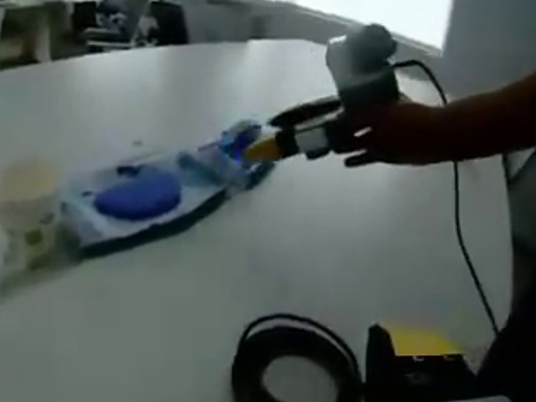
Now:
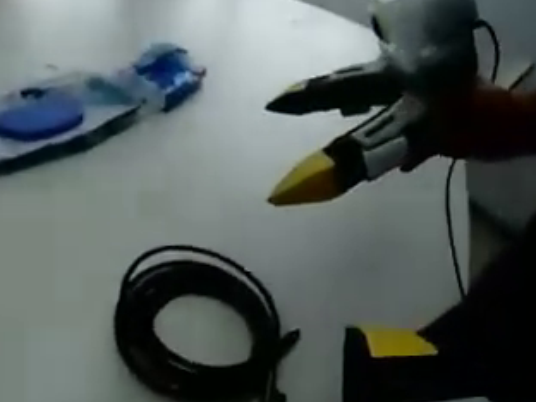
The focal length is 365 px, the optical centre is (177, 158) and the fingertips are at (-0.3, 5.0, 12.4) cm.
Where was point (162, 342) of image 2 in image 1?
[268, 391]
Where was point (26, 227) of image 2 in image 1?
[143, 302]
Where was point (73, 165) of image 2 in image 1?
[174, 244]
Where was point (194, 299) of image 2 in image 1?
[293, 359]
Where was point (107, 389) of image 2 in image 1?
out of view
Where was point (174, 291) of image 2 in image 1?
[277, 352]
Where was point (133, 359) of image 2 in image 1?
out of view
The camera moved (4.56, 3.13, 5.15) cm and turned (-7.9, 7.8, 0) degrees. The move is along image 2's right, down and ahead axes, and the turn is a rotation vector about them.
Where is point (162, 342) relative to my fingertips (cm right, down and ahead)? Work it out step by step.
In image 1: (268, 391)
Lens distortion: too large to triangulate
Estimated depth ≈ 20.7 cm
Right of the camera ≈ -0.9 cm
Down from the camera ≈ 11.4 cm
Offset = (right, down, depth) − fingertips = (-0.9, 11.4, 20.7) − (-0.3, 5.0, 12.4) = (-0.6, 6.4, 8.3) cm
If I closed now, would that point be between the fingertips? no
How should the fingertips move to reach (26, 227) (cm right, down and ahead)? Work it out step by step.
In image 1: (143, 302)
Lens distortion: too large to triangulate
Estimated depth ≈ 26.9 cm
Right of the camera ≈ -12.0 cm
Down from the camera ≈ 5.5 cm
Offset = (right, down, depth) − fingertips = (-12.0, 5.5, 26.9) − (-0.3, 5.0, 12.4) = (-11.7, 0.5, 14.5) cm
If I closed now, would that point be between the fingertips? no
